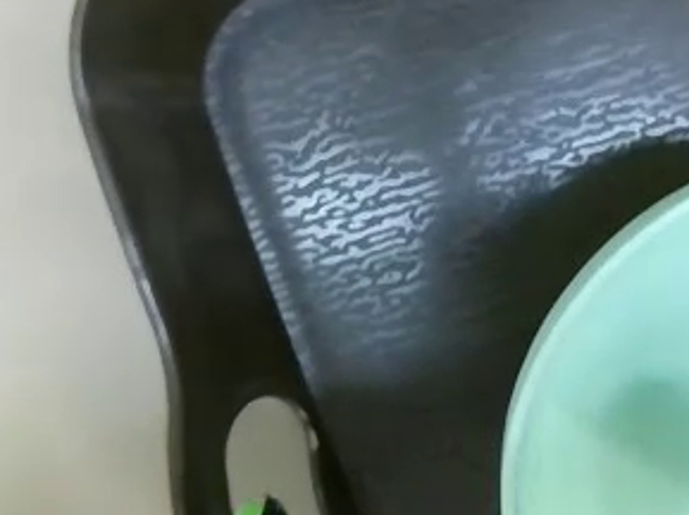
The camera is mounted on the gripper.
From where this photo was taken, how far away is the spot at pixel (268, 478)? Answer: 0.188 meters
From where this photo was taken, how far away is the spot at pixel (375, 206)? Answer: 0.187 meters
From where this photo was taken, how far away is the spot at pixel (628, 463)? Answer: 0.161 meters
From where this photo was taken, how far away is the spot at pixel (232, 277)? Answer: 0.184 meters
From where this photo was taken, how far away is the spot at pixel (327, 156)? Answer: 0.186 meters
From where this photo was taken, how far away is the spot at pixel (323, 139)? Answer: 0.185 meters
